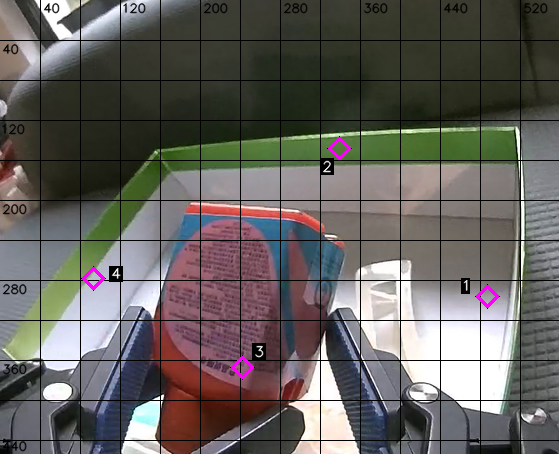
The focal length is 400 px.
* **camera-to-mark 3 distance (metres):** 0.100
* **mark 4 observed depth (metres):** 0.273
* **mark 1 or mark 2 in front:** mark 1
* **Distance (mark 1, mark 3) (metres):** 0.156
